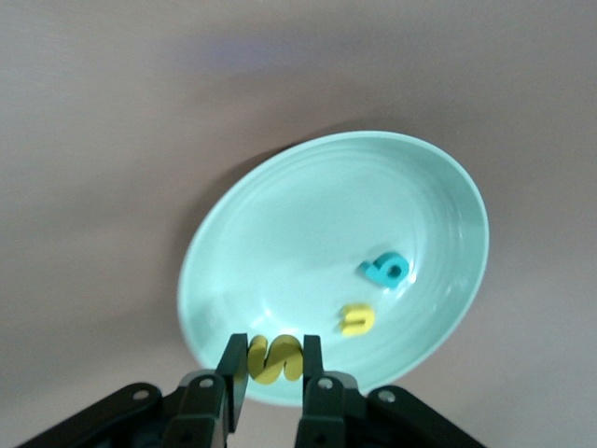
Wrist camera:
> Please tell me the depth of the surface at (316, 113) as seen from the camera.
Approx. 19.7 cm.
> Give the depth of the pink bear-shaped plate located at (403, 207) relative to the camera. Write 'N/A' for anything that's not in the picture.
N/A
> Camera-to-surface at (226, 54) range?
Approx. 17.4 cm.
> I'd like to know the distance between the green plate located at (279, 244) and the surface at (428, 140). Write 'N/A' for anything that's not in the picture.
Approx. 11.2 cm.
